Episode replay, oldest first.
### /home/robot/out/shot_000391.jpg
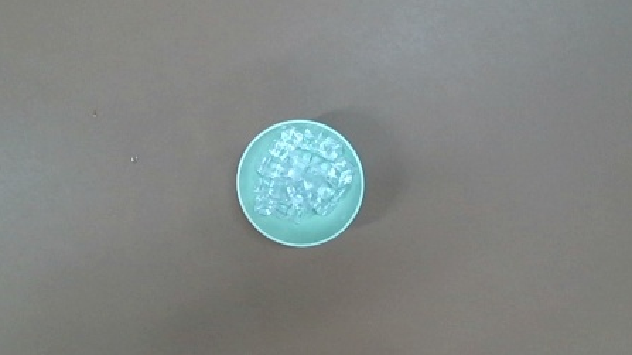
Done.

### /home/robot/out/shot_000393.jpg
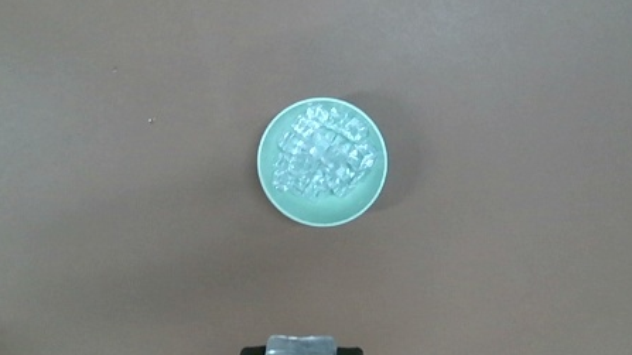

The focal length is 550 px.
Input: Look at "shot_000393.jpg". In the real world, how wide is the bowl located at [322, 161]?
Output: 0.136 metres
